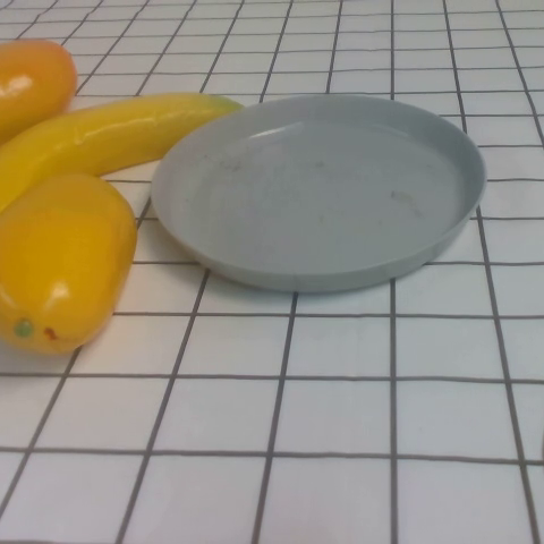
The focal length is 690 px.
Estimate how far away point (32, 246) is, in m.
0.295
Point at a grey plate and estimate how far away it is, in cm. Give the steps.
Position in the image: (322, 187)
Edge pixels: (152, 193), (483, 193)
Span in the image = 483 - 152 = 331 px
Real span ≈ 18.8 cm
Depth = focal length · real span / span in the image = 690 · 18.8 / 331 = 39.2 cm
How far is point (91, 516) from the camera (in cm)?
25.8
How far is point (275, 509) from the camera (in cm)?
25.6
